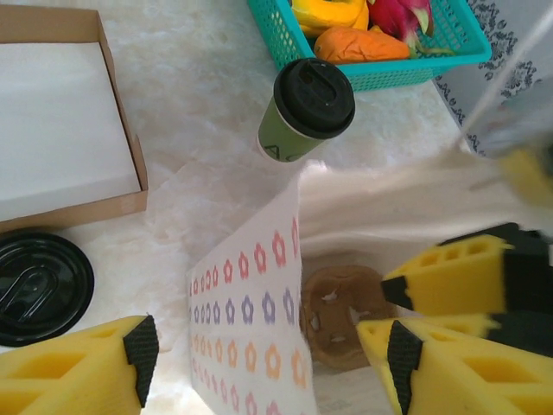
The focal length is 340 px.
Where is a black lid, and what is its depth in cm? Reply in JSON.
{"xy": [314, 92], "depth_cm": 32.9}
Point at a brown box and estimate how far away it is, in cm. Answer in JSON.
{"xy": [23, 23], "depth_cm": 33.9}
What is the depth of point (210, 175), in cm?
39.6
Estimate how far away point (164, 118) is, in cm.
39.8
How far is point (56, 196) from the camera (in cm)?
31.8
